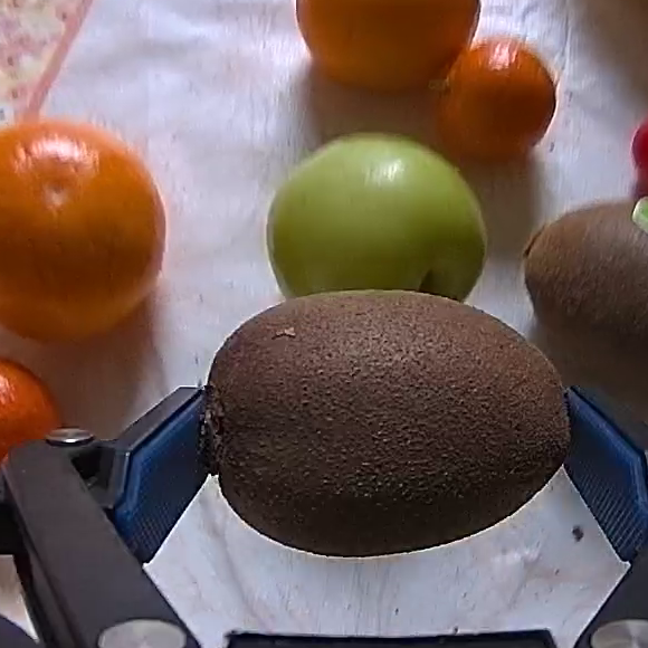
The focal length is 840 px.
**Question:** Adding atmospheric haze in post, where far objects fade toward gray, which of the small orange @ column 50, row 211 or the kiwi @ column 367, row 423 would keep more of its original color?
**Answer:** The kiwi

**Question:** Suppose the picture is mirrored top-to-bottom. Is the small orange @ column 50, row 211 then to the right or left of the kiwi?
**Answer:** Left

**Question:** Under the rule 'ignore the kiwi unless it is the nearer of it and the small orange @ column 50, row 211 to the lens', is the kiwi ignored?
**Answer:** No

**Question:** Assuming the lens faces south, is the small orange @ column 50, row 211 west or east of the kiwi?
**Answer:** East

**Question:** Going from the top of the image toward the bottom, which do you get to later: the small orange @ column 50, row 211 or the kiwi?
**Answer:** The kiwi

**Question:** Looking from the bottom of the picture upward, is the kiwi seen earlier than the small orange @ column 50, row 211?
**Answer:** Yes

